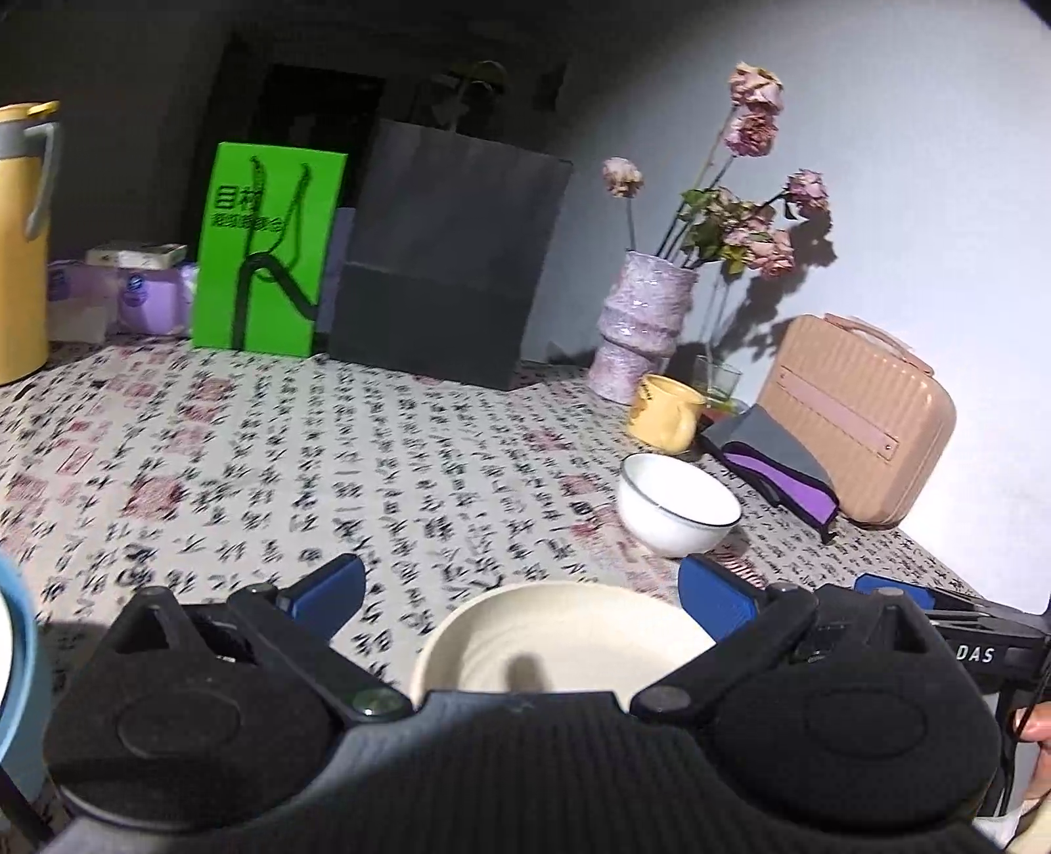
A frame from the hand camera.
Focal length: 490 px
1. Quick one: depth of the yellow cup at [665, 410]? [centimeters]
64.3 centimeters.
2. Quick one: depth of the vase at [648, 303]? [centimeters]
73.5 centimeters.
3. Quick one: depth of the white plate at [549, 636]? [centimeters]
28.1 centimeters.
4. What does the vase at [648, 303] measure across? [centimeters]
13.4 centimeters.
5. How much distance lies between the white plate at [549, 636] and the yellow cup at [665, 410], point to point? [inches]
17.0 inches.
